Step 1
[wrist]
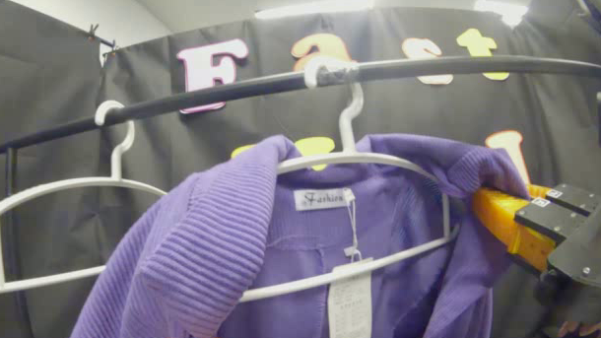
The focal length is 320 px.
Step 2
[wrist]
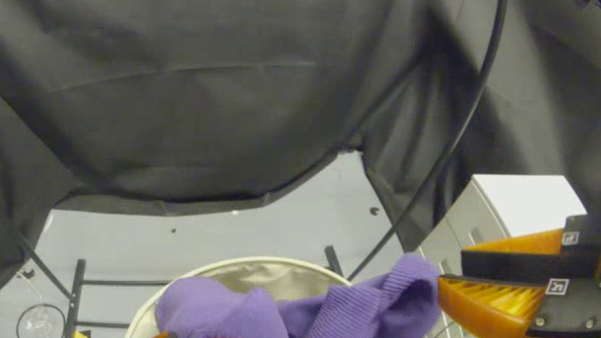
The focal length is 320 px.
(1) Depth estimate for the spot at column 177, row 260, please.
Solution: 98 centimeters.
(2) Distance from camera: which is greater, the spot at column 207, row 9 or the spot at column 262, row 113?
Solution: The spot at column 262, row 113 sits farther back.
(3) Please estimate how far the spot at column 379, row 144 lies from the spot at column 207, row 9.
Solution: About 92 centimeters.
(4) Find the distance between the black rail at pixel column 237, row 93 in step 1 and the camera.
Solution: That's 27 centimeters.
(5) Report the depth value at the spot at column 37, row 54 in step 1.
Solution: Roughly 79 centimeters from the viewpoint.
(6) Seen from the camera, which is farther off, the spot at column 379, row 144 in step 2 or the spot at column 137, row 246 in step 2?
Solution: The spot at column 379, row 144 in step 2 is more distant.
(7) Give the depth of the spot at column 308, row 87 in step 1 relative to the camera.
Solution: It's 26 centimeters away.
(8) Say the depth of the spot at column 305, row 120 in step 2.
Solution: The camera is 108 centimeters from the spot at column 305, row 120 in step 2.
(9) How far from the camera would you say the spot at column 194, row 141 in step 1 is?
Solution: Maybe 102 centimeters.
